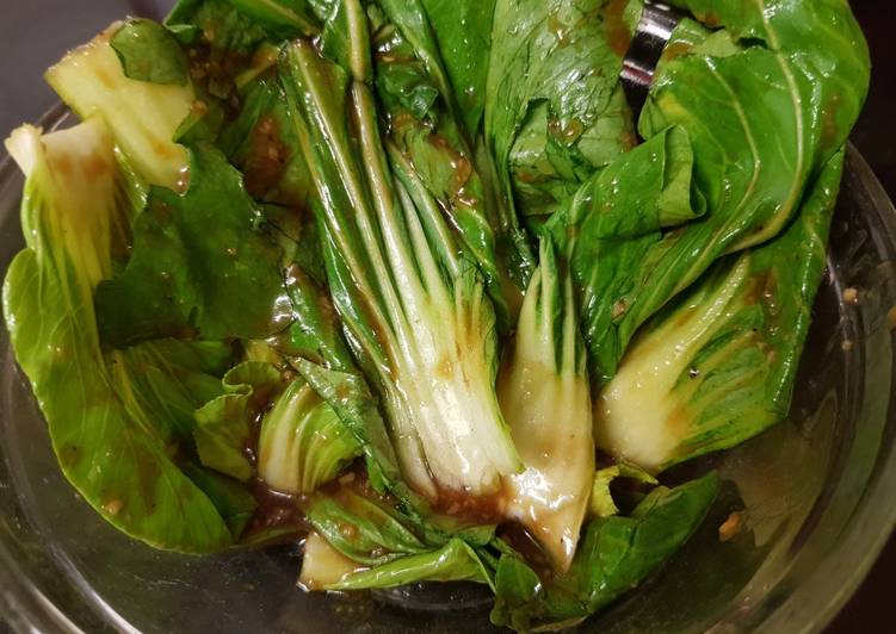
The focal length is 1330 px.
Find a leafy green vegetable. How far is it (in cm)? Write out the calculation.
Pixel: (400, 286)
Endpoints: (307, 43), (479, 493)
Apparent span = sqrt((479 - 307)**2 + (493 - 43)**2) = 482 px
Physical span ~ 12.0 cm
Distance = focal length * physical span / apparent span = 1330 * 12.0 / 482 = 33.1 cm
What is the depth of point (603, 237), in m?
0.327
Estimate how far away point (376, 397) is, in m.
0.328
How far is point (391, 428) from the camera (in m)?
0.327
